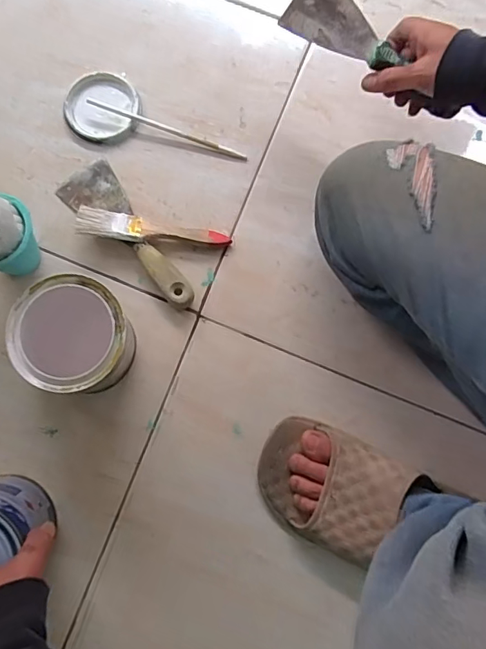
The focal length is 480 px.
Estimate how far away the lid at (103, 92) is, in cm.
58.0
